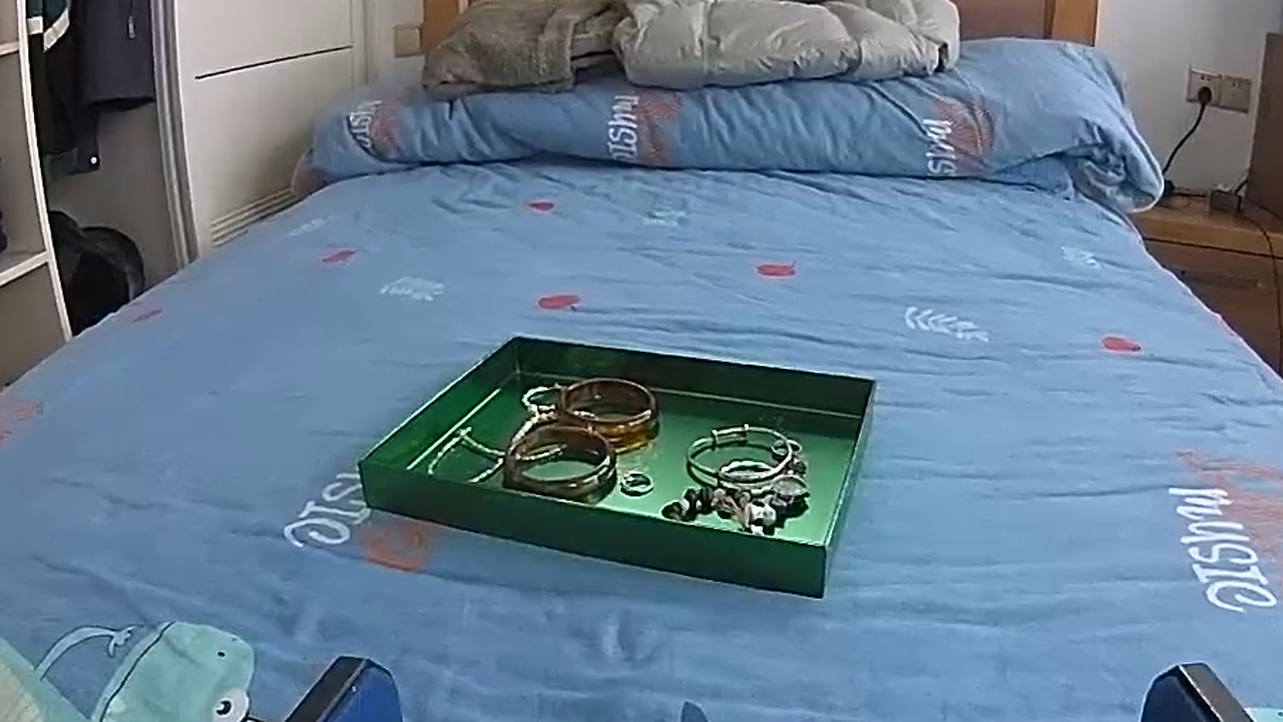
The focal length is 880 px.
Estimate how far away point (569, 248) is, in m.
1.046
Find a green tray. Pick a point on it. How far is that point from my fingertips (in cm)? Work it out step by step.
Where the fingertips would meet: pixel (780, 650), depth ≈ 12.9 cm
Green tray: pixel (409, 474), depth ≈ 50.3 cm
Forward = object depth − fingertip depth = 50.3 − 12.9 = 37.4 cm
Right of the fingertips ≈ -22.4 cm
Down from the fingertips ≈ 0.3 cm
Total distance = √(forward² + right² + down²) = √(37.4² + (-22.4)² + 0.3²) = 43.6 cm
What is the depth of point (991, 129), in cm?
143.1
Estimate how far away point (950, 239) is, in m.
1.157
